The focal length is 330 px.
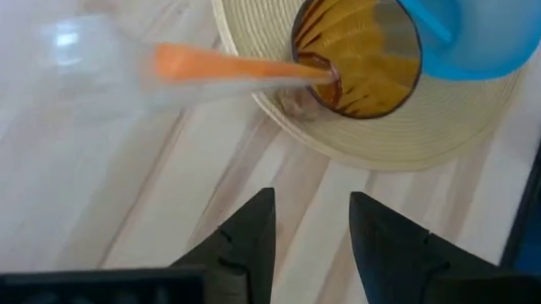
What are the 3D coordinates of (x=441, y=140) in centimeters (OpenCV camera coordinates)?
(18.1, -1.2, 33.6)

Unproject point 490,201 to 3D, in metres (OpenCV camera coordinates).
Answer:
(0.245, 0.055, 0.350)

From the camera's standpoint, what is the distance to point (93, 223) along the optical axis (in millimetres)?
270

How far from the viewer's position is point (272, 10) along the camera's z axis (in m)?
0.303

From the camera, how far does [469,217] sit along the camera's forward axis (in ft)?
1.127

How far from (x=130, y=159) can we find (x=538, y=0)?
1.315 ft

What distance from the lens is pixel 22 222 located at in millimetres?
260

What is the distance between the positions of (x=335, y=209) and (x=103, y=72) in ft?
0.776

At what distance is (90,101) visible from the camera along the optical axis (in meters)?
0.272

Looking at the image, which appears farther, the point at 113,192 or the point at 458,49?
the point at 458,49

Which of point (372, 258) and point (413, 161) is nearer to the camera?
point (372, 258)

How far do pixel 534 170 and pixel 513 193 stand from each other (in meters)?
0.041

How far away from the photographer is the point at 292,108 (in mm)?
304

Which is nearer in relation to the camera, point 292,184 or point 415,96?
point 292,184

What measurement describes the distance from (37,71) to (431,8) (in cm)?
37.5

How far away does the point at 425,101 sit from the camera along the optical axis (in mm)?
334

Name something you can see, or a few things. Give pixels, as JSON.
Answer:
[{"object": "orange-stemmed utensil", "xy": [235, 67]}]

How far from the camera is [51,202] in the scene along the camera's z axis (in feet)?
0.867
